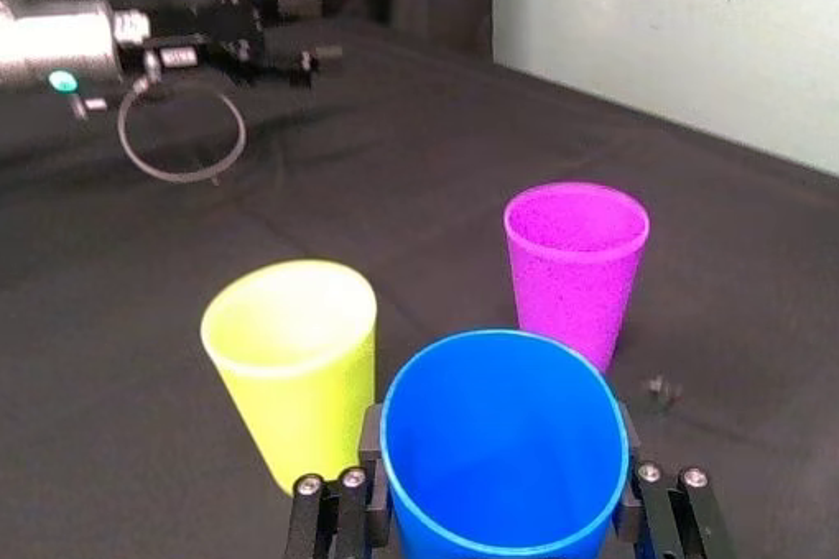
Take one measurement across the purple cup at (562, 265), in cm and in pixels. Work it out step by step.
Actual span ≈ 5.7 cm
Endpoints: (506, 249), (633, 287)
Span in pixels = sqrt((633 - 506)^2 + (287 - 249)^2) = 133 px
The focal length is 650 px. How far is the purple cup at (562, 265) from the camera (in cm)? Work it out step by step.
Distance from the camera = focal length * actual span / span in pixels = 650 * 5.7 / 133 = 27.9 cm
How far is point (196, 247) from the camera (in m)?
0.434
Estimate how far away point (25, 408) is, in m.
0.316
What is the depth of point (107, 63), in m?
0.422
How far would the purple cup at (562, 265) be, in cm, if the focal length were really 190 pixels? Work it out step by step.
Distance from the camera = focal length * actual span / span in pixels = 190 * 5.7 / 133 = 8.1 cm
